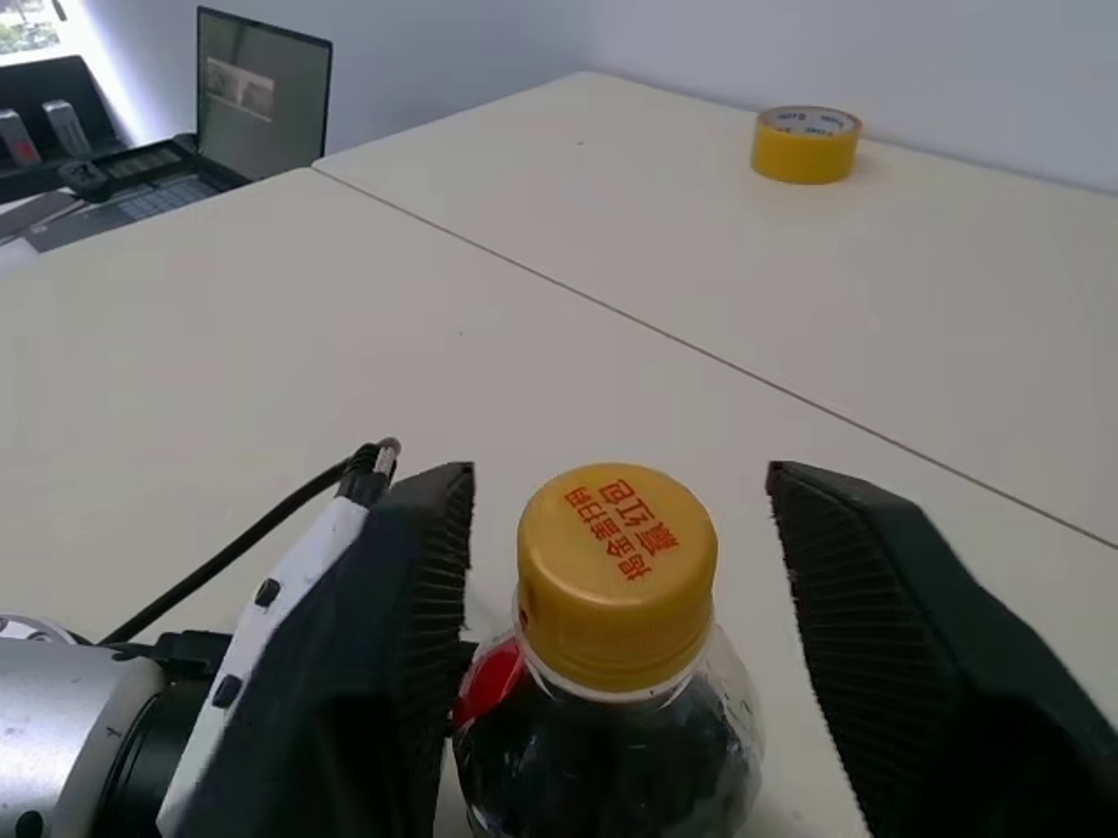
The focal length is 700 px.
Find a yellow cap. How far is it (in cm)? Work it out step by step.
Location: (615, 545)
Edge pixels: (618, 465), (618, 692)
Span in pixels = 692 - 465 = 227 px
Actual span ≈ 3.3 cm
Depth = focal length * actual span / span in pixels = 700 * 3.3 / 227 = 10.2 cm
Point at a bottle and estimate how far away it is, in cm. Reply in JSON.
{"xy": [607, 723], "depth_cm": 11.0}
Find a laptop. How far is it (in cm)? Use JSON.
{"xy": [262, 74], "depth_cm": 83.4}
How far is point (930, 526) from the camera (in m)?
0.076
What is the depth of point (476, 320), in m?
0.418
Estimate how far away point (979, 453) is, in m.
0.320
